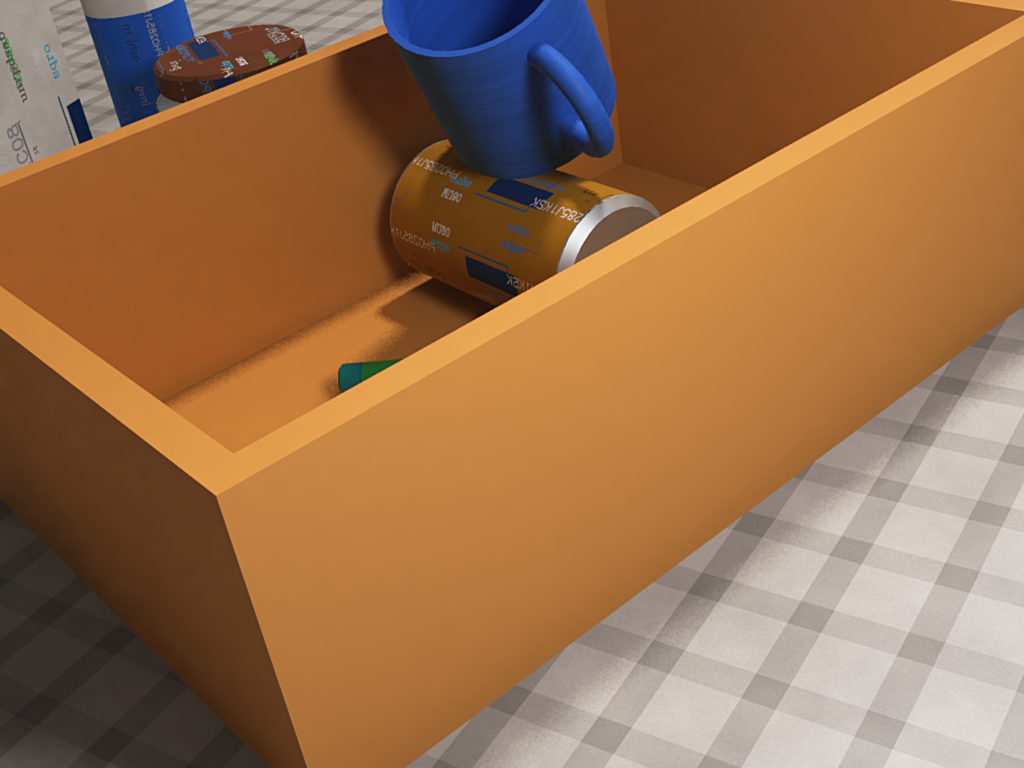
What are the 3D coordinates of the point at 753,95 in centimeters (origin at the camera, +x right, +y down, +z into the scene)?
(11.5, -13.7, 63.5)

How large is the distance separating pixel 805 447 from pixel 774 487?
1.9cm

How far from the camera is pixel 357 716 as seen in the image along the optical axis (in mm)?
375

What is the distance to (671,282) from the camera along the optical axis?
0.402 m

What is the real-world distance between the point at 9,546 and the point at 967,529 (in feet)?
1.168

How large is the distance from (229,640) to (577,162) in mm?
404

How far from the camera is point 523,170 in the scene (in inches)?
22.32

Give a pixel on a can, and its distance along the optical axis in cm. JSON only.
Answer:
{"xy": [503, 224], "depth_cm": 56.1}

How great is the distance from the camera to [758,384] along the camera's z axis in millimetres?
450

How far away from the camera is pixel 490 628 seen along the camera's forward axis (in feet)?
1.313

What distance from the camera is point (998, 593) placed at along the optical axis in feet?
1.378

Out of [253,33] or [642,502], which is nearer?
[642,502]

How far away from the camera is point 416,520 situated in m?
0.364

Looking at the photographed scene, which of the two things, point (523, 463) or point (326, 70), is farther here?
point (326, 70)

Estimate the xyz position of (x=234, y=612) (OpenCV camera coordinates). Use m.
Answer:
(-0.073, 0.060, 0.353)

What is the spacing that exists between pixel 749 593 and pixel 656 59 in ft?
1.091

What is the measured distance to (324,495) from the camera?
0.340m

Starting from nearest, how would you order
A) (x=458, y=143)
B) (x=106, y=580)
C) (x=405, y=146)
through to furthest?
(x=106, y=580) → (x=458, y=143) → (x=405, y=146)
